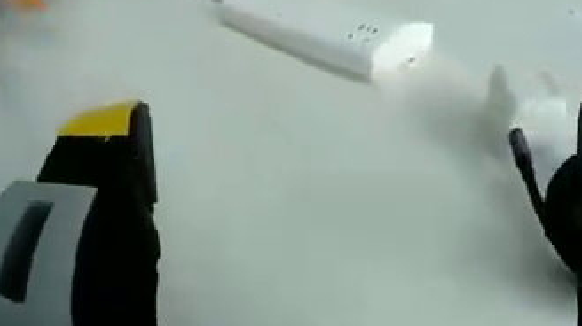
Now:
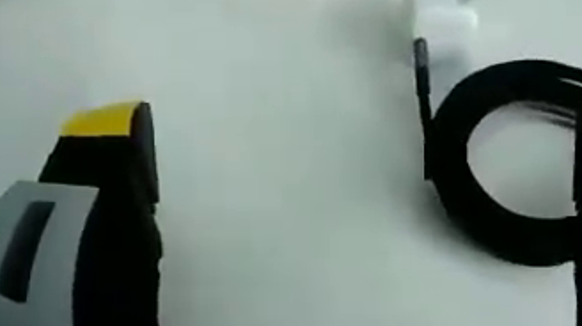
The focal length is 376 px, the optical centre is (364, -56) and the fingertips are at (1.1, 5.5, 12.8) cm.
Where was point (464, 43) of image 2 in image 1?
[556, 131]
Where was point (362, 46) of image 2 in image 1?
[447, 142]
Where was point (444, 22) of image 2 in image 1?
[542, 112]
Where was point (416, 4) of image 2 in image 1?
[514, 98]
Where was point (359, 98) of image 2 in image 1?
[449, 189]
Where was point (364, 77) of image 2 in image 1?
[453, 170]
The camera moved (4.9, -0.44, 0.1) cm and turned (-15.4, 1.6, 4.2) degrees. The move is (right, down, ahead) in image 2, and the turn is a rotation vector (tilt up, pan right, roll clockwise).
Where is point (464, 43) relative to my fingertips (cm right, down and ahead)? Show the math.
Same point in image 1: (556, 131)
Lens distortion: too large to triangulate
Depth ≈ 17.6 cm
Right of the camera ≈ 4.9 cm
Down from the camera ≈ 4.9 cm
From the fingertips = (right, down, depth) − fingertips = (4.9, 4.9, 17.6) − (1.1, 5.5, 12.8) = (3.8, -0.6, 4.8) cm
Is that point where the fingertips would close? no
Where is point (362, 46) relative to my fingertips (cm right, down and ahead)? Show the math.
Same point in image 1: (447, 142)
Lens distortion: too large to triangulate
Depth ≈ 20.8 cm
Right of the camera ≈ -0.1 cm
Down from the camera ≈ 5.8 cm
From the fingertips = (right, down, depth) − fingertips = (-0.1, 5.8, 20.8) − (1.1, 5.5, 12.8) = (-1.2, 0.3, 8.0) cm
Is that point where the fingertips would close? no
